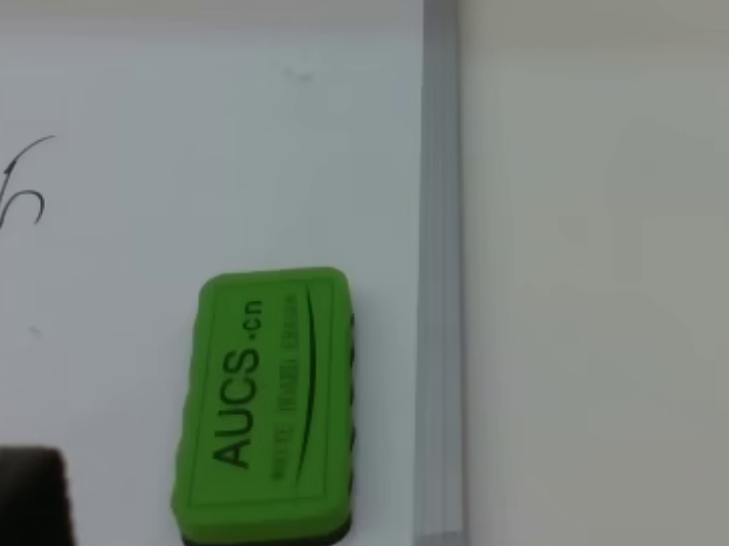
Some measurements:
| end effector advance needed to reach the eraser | 26.4 centimetres |
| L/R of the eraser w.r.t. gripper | left |
